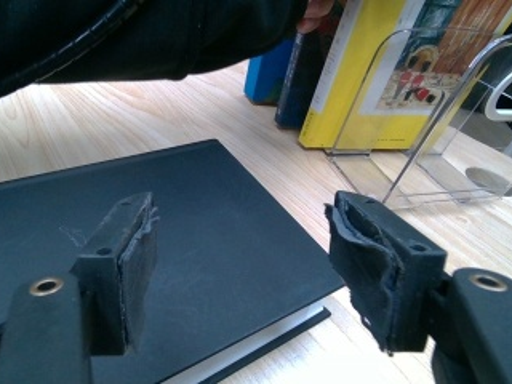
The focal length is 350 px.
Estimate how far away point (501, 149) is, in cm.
26.9
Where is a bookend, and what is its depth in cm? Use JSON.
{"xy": [479, 98], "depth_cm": 22.8}
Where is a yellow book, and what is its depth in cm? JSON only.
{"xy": [416, 66], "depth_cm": 30.2}
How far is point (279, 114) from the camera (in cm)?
36.5
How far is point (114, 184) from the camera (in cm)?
21.5
